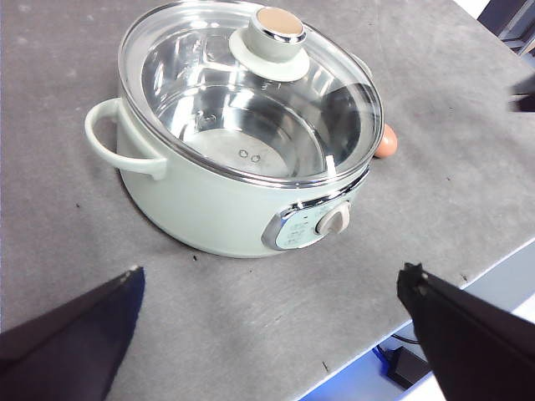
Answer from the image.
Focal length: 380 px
### A list of the two items meant to run from right to left was accidentally written left to right. Which item heads that mistaken list, the egg near <387, 148> or the lid?
the lid

### After a 180-degree roll of the camera about its lens axis, is the egg near <387, 148> pictured to the right or left of the lid?
left

### If this photo were rotated 180 degrees, which would then sit nearer the top edge, the egg near <387, 148> or the lid?
the egg

